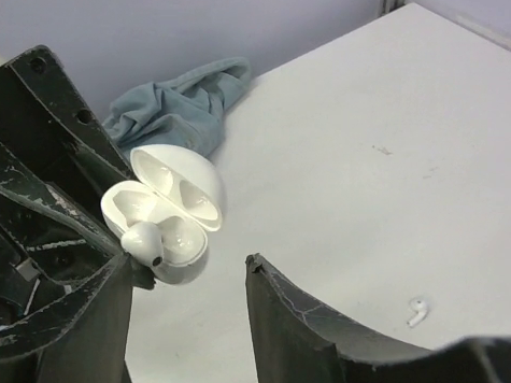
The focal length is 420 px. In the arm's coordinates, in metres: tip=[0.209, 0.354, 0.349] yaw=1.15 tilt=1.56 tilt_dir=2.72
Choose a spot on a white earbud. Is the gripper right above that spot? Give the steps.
White earbud: at (141, 241)
Spot straight below the gripper: (190, 265)
Error right in the image ≈ -0.016 m
Error up in the image ≈ 0.008 m
Image right, in the arm's axes = (cos(yaw), sin(yaw)) = (cos(1.15), sin(1.15)) = (0.408, 0.913)
Image up, in the arm's axes = (-sin(yaw), cos(yaw)) = (-0.913, 0.408)
Move = error right · image right + error up · image up = -0.016 · (0.408, 0.913) + 0.008 · (-0.913, 0.408) = (-0.014, -0.011) m
Goal = tip + move = (0.209, 0.354) + (-0.014, -0.011) = (0.195, 0.343) m
Length of the move = √((-0.014)² + (-0.011)²) = 0.018 m
Lined up (within 0.02 m)? 0.018 < 0.02, so yes
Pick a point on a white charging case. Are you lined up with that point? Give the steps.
White charging case: at (179, 193)
Spot straight below the gripper: (190, 265)
Error right in the image ≈ -0.001 m
Error up in the image ≈ 0.024 m
Image right, in the arm's axes = (cos(yaw), sin(yaw)) = (cos(1.15), sin(1.15)) = (0.408, 0.913)
Image up, in the arm's axes = (-sin(yaw), cos(yaw)) = (-0.913, 0.408)
Move = error right · image right + error up · image up = -0.001 · (0.408, 0.913) + 0.024 · (-0.913, 0.408) = (-0.022, 0.009) m
Goal = tip + move = (0.209, 0.354) + (-0.022, 0.009) = (0.187, 0.363) m
Length of the move = √((-0.022)² + 0.009²) = 0.024 m
Lined up (within 0.02 m)? 0.024 ≥ 0.02, so no
